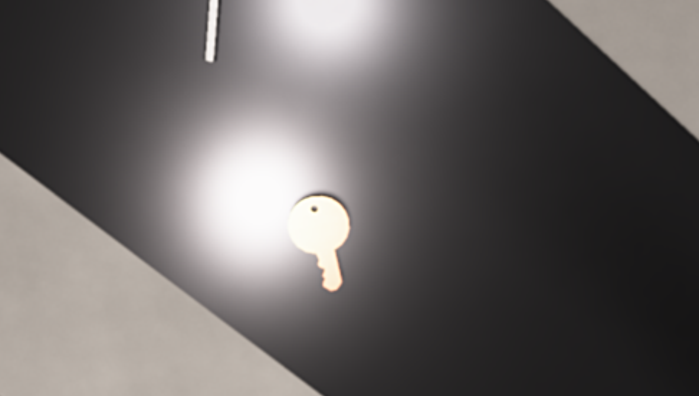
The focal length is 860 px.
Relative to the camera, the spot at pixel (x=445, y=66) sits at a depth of 365 mm.
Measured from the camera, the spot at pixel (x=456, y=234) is 391 mm away.
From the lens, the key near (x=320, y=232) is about 386 mm away.
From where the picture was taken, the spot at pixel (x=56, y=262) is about 393 mm away.
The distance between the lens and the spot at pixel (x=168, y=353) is 410 mm.
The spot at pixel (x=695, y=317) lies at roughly 409 mm from the camera.
